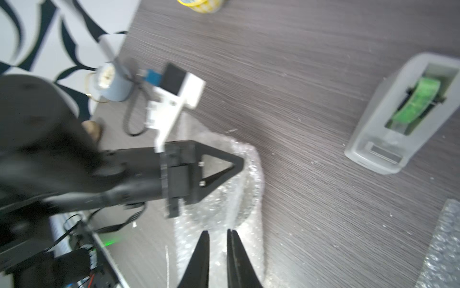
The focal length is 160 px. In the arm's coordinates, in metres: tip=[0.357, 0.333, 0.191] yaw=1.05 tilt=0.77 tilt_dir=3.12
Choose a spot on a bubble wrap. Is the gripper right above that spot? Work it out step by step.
Bubble wrap: at (229, 209)
Spot straight below the gripper: (271, 201)
Offset right in the picture ~ -0.044 m
Offset up in the picture ~ -0.004 m
Picture right, in the arm's axes = (cos(yaw), sin(yaw)) = (cos(1.05), sin(1.05)) = (0.498, 0.867)
Picture up, in the arm's axes = (-sin(yaw), cos(yaw)) = (-0.867, 0.498)
Move = offset right * picture right + offset up * picture up = -0.044 * (0.498, 0.867) + (-0.004) * (-0.867, 0.498) = (-0.018, -0.040) m
New position = tip + move = (0.357, 0.333) + (-0.018, -0.040) = (0.339, 0.293) m
Distance to move = sqrt((-0.018)**2 + (-0.040)**2) = 0.044 m
Lined up (within 0.02 m)? 0.044 >= 0.02, so no
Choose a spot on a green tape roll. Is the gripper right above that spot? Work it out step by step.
Green tape roll: at (412, 109)
Spot straight below the gripper: (271, 201)
Offset right in the picture ~ 0.152 m
Offset up in the picture ~ 0.097 m
Picture right, in the arm's axes = (cos(yaw), sin(yaw)) = (cos(1.05), sin(1.05)) = (0.498, 0.867)
Picture up, in the arm's axes = (-sin(yaw), cos(yaw)) = (-0.867, 0.498)
Move = offset right * picture right + offset up * picture up = 0.152 * (0.498, 0.867) + 0.097 * (-0.867, 0.498) = (-0.008, 0.180) m
New position = tip + move = (0.357, 0.333) + (-0.008, 0.180) = (0.349, 0.513) m
Distance to move = sqrt((-0.008)**2 + 0.180**2) = 0.180 m
Lined up (within 0.02 m)? 0.180 >= 0.02, so no
